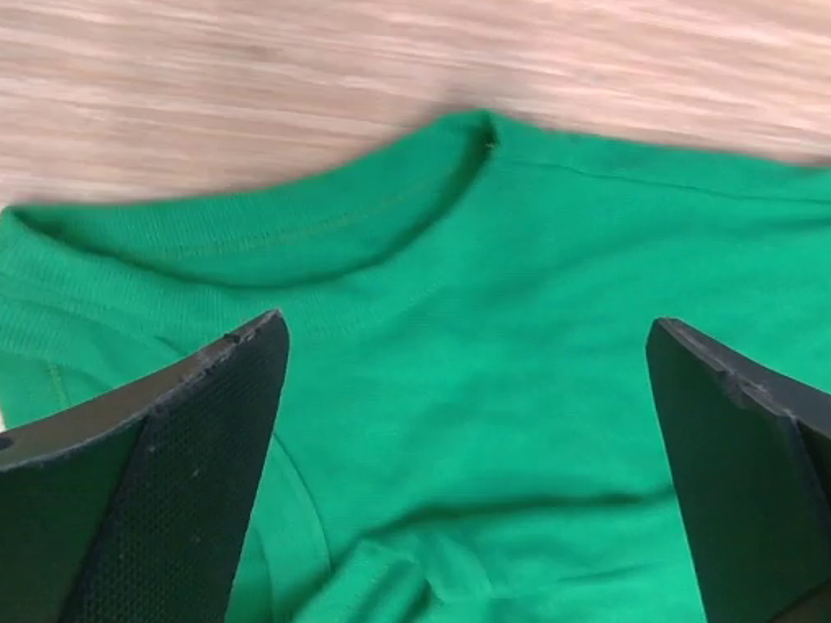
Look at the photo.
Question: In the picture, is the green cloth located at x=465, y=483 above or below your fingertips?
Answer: Below.

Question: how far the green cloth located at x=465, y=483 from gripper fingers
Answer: 145 millimeters.

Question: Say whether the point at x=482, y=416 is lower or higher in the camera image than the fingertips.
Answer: Lower.

